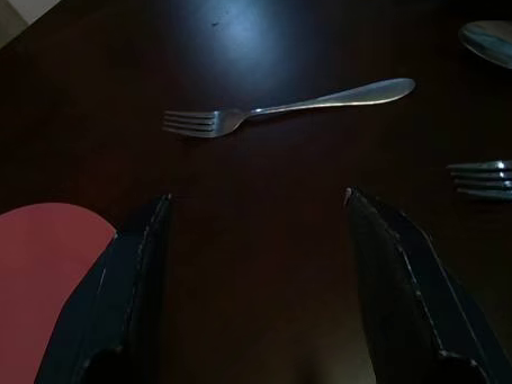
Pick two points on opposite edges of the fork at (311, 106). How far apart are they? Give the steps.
Physical size ≈ 17.2 cm
Opposite edges: (163, 128), (407, 93)
Size in the image = √((407 − 163)² + (128 − 93)²) = 246 px
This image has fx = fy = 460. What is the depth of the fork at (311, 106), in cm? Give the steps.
Depth = focal length × physical size / size in the image = 460 × 17.2 / 246 = 32.2 cm
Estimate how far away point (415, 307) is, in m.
0.070
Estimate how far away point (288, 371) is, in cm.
21.4
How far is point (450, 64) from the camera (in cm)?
28.0
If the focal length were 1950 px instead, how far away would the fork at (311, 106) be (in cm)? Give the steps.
Depth = focal length × physical size / size in the image = 1950 × 17.2 / 246 = 136.3 cm
